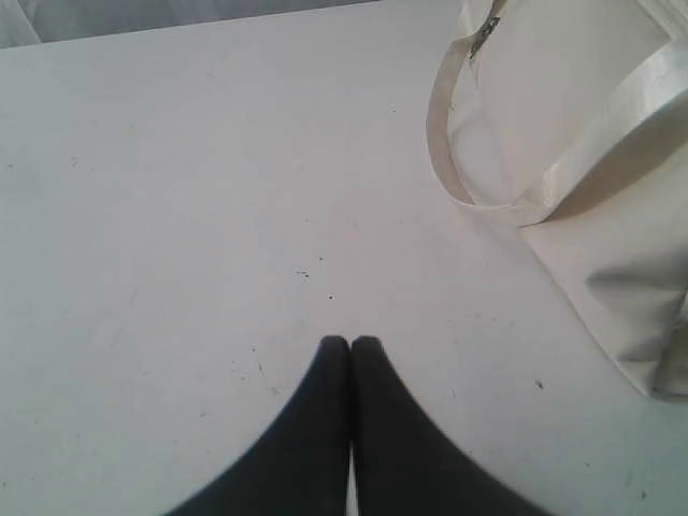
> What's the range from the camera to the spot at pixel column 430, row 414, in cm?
Looks like 25.1 cm.
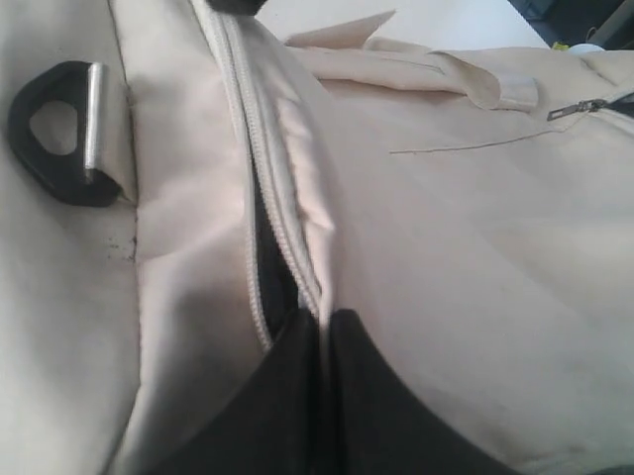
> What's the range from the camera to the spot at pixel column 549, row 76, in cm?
Looks like 41.1 cm.
